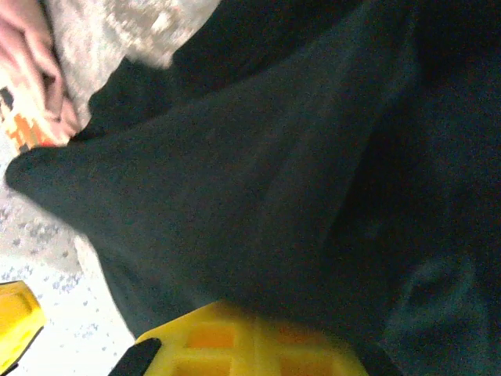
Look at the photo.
Relative to the gripper, the black fabric located at (301,174) is on the right.
The axial distance from the jaws to the pink cloth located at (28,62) is 22.7 cm.
The side-to-side move that centers the gripper on the pink cloth is 20.1 cm to the left.
Moving straight along its axis, the tool tip reaches the level of the black fabric located at (301,174) after 1.0 cm.
